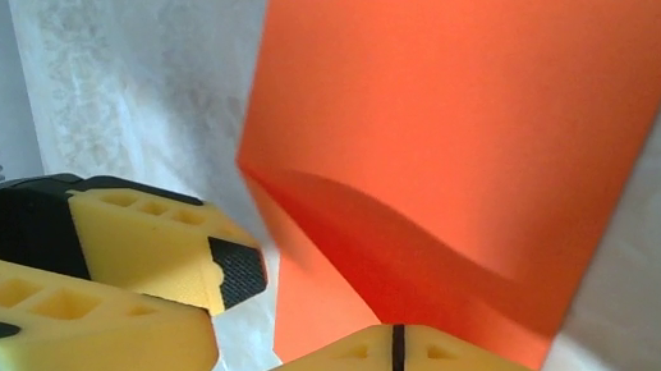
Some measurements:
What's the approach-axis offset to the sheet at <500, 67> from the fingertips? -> 23 mm
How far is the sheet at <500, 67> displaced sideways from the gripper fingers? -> right 19 mm
